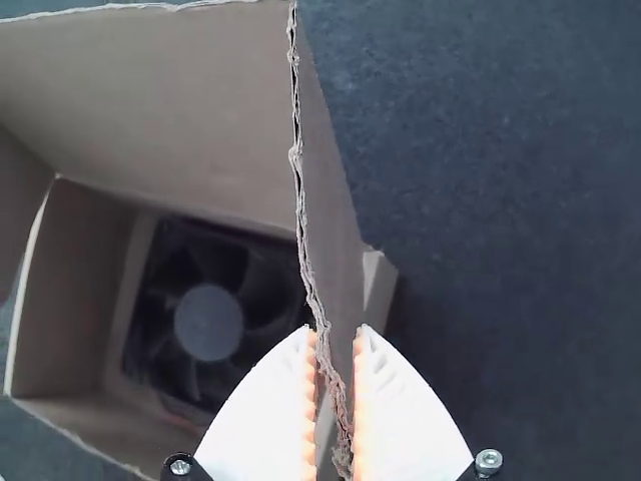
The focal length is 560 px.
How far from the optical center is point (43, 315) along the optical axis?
260mm

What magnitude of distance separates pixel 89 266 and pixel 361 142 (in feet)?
0.563

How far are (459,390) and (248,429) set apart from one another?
19.2 centimetres

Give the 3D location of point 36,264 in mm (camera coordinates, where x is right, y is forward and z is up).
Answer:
(-151, 249, -6)

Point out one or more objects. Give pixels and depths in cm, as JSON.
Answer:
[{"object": "fan", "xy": [208, 321], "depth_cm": 28.2}]

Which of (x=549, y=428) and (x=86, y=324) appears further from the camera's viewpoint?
(x=86, y=324)

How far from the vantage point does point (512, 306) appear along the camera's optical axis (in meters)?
0.278

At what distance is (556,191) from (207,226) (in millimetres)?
192

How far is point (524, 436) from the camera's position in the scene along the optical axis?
0.266 meters

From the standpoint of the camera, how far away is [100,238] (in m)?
0.295

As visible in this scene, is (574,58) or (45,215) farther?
(574,58)

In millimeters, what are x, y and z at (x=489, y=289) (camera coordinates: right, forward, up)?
(85, 282, -19)

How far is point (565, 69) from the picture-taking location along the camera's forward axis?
0.289 m

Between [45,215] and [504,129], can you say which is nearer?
[45,215]

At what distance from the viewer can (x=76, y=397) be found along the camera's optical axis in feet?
0.933

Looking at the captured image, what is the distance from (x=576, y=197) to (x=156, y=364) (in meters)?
0.253

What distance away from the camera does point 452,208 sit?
293 millimetres

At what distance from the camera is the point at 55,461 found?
1.073 feet
